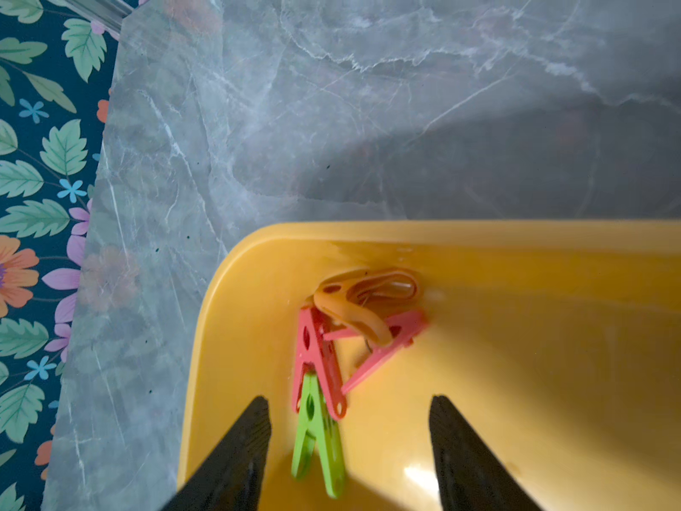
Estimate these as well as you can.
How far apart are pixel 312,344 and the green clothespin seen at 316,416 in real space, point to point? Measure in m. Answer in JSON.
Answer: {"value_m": 0.034}
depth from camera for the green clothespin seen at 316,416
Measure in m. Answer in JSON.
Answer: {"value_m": 0.151}
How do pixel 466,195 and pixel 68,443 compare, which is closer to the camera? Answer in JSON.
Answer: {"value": "pixel 466,195"}
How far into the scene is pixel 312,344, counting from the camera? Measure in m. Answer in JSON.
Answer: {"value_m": 0.154}
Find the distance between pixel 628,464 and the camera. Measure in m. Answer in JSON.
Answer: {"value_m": 0.098}
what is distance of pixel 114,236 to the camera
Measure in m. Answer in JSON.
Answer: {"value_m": 0.345}
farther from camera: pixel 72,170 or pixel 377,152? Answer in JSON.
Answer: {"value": "pixel 72,170"}
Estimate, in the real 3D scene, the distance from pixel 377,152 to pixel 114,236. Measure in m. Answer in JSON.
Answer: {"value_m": 0.349}
